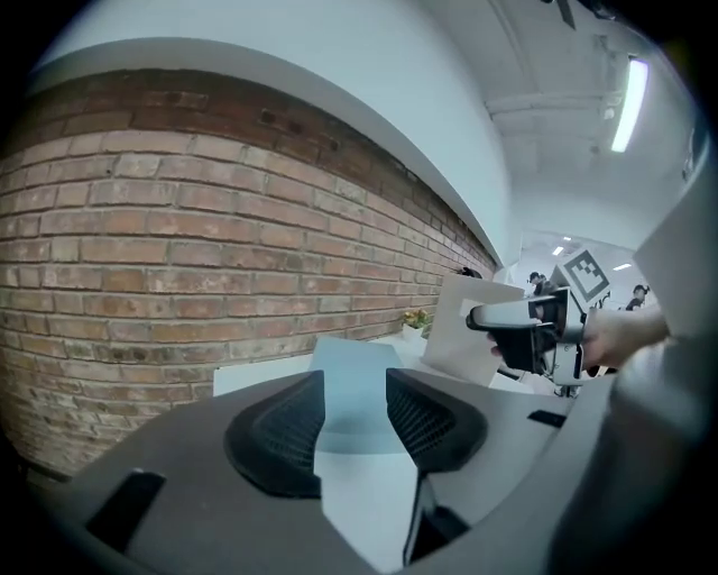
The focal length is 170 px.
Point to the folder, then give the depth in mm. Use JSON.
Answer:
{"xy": [353, 389], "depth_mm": 306}

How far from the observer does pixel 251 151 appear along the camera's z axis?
285mm

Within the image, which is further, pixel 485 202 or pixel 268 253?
pixel 485 202

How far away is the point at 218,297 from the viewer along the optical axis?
32.0 cm

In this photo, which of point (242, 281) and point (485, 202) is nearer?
point (242, 281)

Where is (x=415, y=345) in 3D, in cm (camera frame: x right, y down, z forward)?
(26.5, 24.3, 67.6)

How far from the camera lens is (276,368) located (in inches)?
15.82

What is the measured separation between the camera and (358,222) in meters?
0.509

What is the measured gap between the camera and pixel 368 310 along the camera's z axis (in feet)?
2.042

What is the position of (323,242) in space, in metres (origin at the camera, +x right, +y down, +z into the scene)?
(-0.082, -0.128, 0.452)

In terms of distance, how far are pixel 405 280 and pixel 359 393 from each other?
0.538 metres

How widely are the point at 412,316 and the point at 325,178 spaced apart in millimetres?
606

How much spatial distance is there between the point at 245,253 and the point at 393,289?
0.541 m

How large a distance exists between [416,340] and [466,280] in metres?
0.379

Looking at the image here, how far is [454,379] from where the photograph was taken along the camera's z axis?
465 millimetres

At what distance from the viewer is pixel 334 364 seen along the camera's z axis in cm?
37.9

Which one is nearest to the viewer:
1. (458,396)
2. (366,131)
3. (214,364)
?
(458,396)

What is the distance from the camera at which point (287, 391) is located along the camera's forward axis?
75mm
